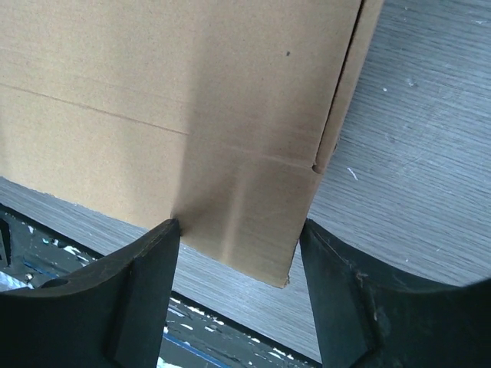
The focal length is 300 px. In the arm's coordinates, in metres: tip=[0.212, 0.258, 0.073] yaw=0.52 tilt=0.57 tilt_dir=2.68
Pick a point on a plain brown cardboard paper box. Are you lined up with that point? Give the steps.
Plain brown cardboard paper box: pixel (150, 111)
Spot straight below the gripper: (236, 223)
Gap right in the image ≈ -0.037 m
Gap up in the image ≈ 0.054 m
Image right, in the arm's axes = (cos(yaw), sin(yaw)) = (cos(0.52), sin(0.52)) = (0.868, 0.497)
Image up, in the arm's axes = (-sin(yaw), cos(yaw)) = (-0.497, 0.868)
Move = gap right · image right + gap up · image up = -0.037 · (0.868, 0.497) + 0.054 · (-0.497, 0.868) = (-0.059, 0.028) m
New position = tip + move = (0.212, 0.258) + (-0.059, 0.028) = (0.153, 0.286) m
Distance to move = √((-0.059)² + 0.028²) = 0.065 m
Lined up (within 0.02 m)? 0.065 ≥ 0.02, so no
